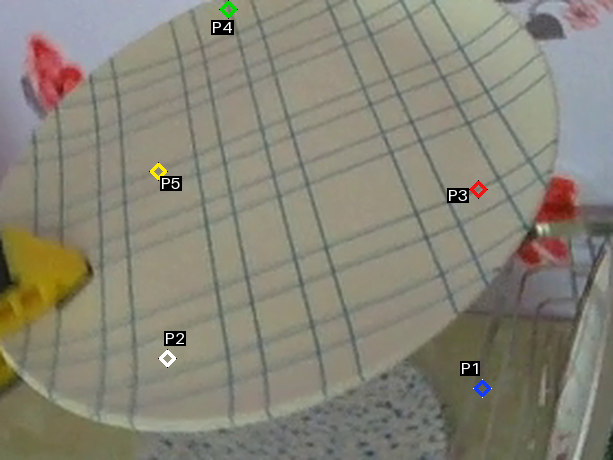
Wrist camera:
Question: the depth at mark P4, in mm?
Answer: 438

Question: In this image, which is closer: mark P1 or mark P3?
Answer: mark P3

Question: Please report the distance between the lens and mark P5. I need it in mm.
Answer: 379

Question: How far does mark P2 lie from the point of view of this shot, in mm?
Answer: 306

